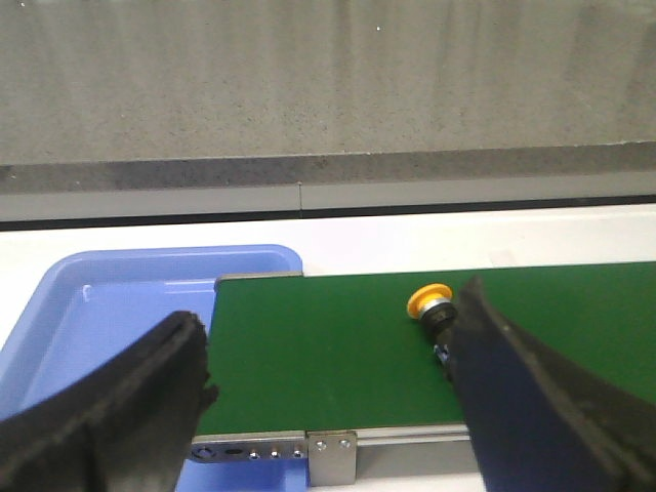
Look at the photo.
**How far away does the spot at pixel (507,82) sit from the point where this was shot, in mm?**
~718 mm.

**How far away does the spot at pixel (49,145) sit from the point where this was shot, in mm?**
~589 mm.

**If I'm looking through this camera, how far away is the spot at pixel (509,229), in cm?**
~60.9 cm.

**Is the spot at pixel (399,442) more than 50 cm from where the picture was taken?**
Nope.

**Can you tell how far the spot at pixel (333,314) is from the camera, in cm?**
~41.9 cm.

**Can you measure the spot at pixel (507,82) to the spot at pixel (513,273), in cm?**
~37.5 cm.

